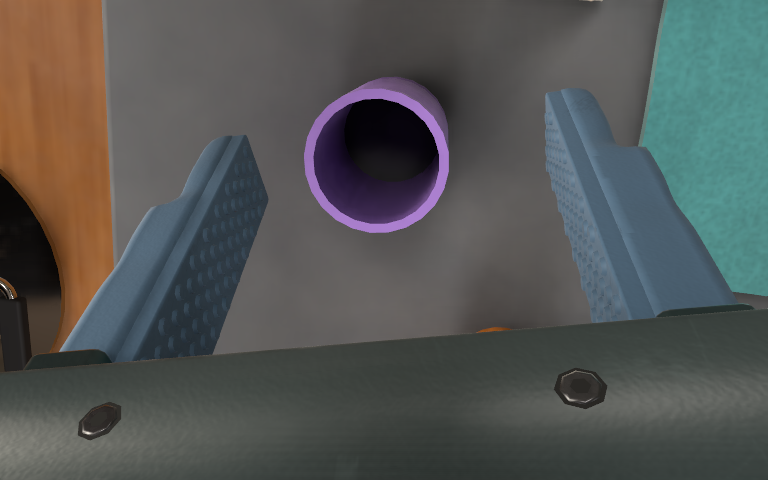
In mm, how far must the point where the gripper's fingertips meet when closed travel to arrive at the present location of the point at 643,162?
61

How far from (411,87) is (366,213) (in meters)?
0.048

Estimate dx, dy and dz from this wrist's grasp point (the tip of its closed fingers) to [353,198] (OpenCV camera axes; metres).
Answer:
(-0.014, 0.008, 0.068)

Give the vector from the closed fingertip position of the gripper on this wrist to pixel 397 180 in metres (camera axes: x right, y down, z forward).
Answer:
(0.002, -0.003, 0.106)

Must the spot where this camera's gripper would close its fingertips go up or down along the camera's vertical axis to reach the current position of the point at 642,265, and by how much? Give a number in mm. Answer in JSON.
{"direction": "down", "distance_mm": 26}

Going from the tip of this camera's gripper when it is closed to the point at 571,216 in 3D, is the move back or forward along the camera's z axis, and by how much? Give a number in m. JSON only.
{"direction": "back", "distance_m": 0.033}

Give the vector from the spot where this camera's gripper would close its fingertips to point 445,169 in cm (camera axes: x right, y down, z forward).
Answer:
(1.6, 0.0, 4.0)

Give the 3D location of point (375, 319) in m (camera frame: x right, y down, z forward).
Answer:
(-0.004, 0.036, 0.278)

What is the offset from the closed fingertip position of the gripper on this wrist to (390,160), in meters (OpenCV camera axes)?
(-0.001, -0.011, 0.104)

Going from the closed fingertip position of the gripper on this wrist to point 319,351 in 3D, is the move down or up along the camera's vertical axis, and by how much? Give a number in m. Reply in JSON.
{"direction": "down", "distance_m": 0.035}

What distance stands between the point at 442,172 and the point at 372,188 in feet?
0.181

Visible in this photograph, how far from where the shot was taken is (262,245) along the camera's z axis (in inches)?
10.71

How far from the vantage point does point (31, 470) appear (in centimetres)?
6.2

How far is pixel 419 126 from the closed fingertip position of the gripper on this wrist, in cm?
10.2

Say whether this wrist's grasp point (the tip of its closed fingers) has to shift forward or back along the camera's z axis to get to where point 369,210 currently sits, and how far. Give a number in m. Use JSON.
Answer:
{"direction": "forward", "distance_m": 0.062}

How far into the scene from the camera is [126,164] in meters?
0.266

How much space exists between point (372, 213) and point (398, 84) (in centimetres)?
4.6

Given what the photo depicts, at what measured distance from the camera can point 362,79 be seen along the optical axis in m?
0.246

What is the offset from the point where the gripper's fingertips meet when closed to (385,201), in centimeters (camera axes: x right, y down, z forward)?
(-0.3, 0.8, 7.5)

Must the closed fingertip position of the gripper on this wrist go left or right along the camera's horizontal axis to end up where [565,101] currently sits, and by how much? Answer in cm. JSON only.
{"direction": "right", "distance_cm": 3.6}
